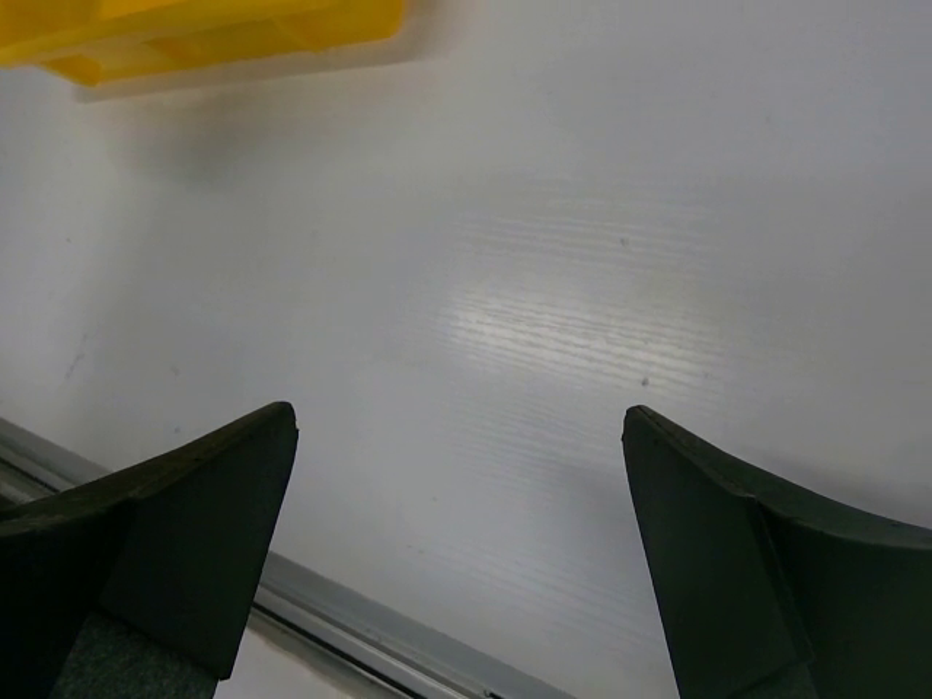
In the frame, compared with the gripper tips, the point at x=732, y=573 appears lower.
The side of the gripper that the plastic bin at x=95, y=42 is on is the left.
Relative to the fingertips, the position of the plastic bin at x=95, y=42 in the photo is higher.
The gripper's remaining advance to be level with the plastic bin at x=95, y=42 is 30.7 centimetres.
